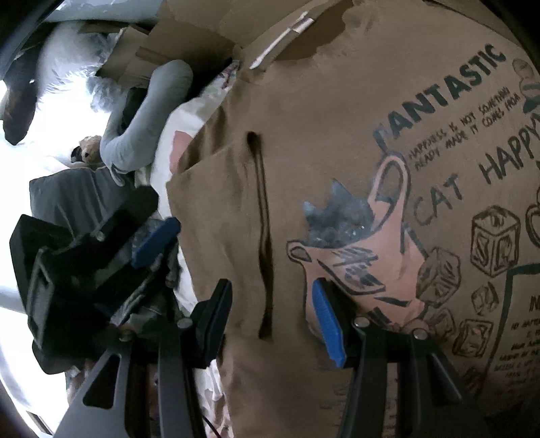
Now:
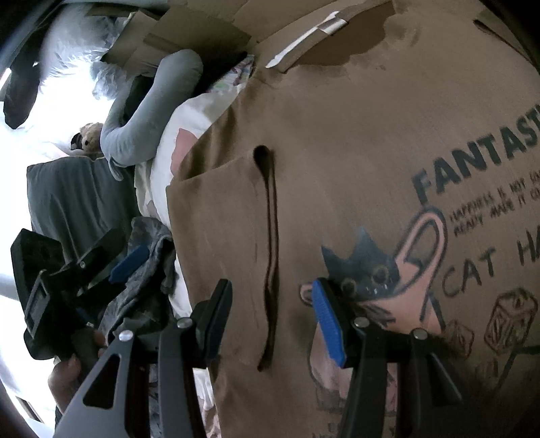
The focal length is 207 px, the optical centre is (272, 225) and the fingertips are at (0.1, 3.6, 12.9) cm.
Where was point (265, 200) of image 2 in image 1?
[254, 176]
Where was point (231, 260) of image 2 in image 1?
[228, 238]
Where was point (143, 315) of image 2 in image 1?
[150, 310]
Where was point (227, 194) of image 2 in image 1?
[221, 178]
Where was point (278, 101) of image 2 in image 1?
[261, 95]
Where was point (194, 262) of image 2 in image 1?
[195, 249]
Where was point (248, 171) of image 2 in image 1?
[239, 156]
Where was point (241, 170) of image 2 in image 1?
[232, 156]
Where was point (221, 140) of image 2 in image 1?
[214, 135]
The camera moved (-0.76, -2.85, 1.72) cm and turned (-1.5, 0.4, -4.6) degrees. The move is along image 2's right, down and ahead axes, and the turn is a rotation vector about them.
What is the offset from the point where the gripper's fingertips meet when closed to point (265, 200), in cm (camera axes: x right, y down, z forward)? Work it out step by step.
Match in image 1: (254, 176)
Lens distortion: small
With the camera's turn undone = (254, 176) rotated by (1.5, -0.4, 4.6) degrees = (257, 169)
Shift in y = 169 - 200 = -31 px
Pixels from centre = 169 - 225 = -56 px
Depth = (focal length * move down - pixels from centre * move ahead) / shift = (207 * (-2.85) - (-56) * 1.72) / (-31) = (-589.95 - (-96.32)) / (-31) = -493.63 / (-31) = 15.9 cm
Right of the camera = (x - centre x) * depth / focal length = (265 - 272) * 15.9 / 207 = -0.5 cm
Down from the camera = (y - centre y) * depth / focal length = (200 - 225) * 15.9 / 207 = -1.9 cm
From the fingertips = (right, down, depth) - fingertips = (-0.5, -1.9, 15.9) - (0.1, 3.6, 12.9) = (-0.6, -5.5, 3.0) cm
Would the fingertips close on that exact spot? no
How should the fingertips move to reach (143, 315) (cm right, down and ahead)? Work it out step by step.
Match in image 1: (150, 310)
Lens distortion: too large to triangulate
Estimated depth: about 26.2 cm
Right of the camera: about -20.7 cm
Down from the camera: about 14.5 cm
From the fingertips = (right, down, depth) - fingertips = (-20.7, 14.5, 26.2) - (0.1, 3.6, 12.9) = (-20.8, 10.9, 13.3) cm
Would the fingertips close on that exact spot? no
